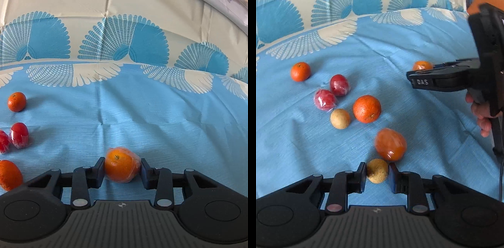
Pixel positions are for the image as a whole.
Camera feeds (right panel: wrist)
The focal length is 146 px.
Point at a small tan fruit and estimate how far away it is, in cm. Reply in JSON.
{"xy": [377, 171], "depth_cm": 14.1}
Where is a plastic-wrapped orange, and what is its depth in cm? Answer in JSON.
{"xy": [390, 145], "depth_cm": 16.0}
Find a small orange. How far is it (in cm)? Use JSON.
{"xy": [300, 71], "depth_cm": 20.9}
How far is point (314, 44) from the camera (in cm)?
28.4
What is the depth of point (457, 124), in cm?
20.5
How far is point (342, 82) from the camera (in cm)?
20.1
